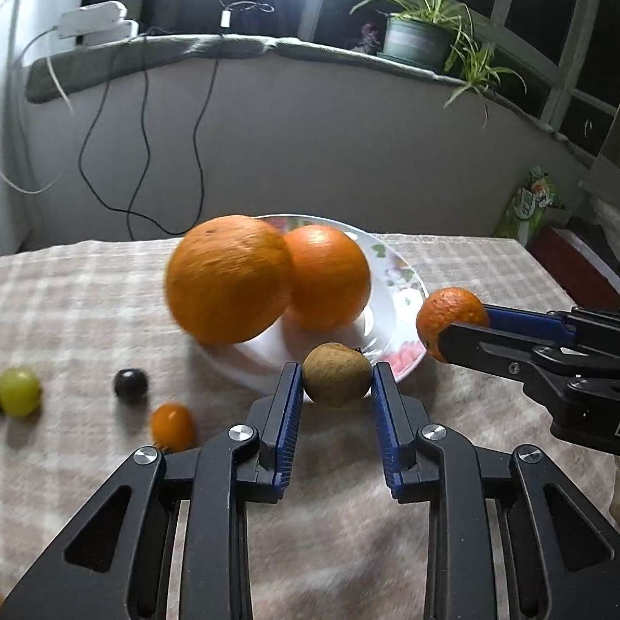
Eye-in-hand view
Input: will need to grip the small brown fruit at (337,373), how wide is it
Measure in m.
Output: Just about 0.025 m.
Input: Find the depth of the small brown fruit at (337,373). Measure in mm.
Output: Maybe 109 mm.
